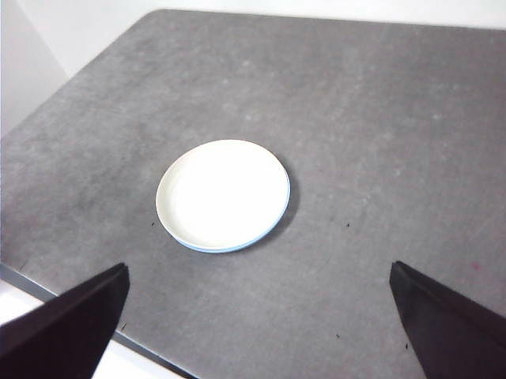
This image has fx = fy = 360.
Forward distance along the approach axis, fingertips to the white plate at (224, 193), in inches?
16.3
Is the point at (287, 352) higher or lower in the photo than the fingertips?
lower
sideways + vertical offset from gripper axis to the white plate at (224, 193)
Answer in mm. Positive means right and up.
[-55, -138]
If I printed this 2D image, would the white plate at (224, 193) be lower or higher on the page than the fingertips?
higher
